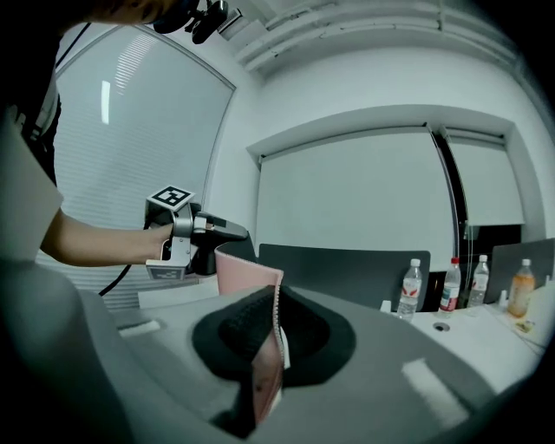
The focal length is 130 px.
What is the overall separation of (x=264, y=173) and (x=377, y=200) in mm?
853

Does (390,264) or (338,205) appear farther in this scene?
(338,205)

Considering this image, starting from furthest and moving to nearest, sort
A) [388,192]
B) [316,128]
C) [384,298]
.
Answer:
[316,128]
[388,192]
[384,298]

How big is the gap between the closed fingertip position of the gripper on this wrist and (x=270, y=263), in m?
0.615

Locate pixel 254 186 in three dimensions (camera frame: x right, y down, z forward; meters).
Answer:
(-0.199, -0.303, 1.093)

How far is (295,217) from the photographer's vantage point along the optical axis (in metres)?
0.856

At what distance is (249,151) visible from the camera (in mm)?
1041

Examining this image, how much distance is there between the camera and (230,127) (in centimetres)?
86.1

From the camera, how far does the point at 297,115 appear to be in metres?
0.773

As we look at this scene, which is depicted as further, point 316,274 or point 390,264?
point 316,274

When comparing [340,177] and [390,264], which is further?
[340,177]

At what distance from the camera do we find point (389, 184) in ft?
1.860

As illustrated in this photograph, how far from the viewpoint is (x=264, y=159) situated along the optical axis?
108.5 cm

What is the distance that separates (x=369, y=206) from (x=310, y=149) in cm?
56.3

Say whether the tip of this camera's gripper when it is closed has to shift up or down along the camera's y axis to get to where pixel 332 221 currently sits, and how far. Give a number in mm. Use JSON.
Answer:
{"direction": "up", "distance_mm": 56}

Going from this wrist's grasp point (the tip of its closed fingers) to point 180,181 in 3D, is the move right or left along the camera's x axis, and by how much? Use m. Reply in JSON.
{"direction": "left", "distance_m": 0.541}

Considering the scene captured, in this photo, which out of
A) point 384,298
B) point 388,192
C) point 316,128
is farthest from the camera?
point 316,128

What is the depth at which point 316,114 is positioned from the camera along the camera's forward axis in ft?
2.266

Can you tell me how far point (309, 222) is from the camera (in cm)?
79.9

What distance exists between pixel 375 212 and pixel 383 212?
1.83 inches

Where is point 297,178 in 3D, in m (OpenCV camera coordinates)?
(0.141, -0.307, 0.883)

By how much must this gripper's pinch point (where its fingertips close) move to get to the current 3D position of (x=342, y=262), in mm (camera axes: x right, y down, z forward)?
(273, 114, 390)

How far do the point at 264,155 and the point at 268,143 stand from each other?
15.8 cm

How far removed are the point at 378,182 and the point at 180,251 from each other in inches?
34.08

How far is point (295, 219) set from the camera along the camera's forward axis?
2.799 feet

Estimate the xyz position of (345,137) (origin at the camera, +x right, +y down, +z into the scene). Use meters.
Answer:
(0.454, -0.566, 0.726)

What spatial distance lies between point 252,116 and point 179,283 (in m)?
1.486
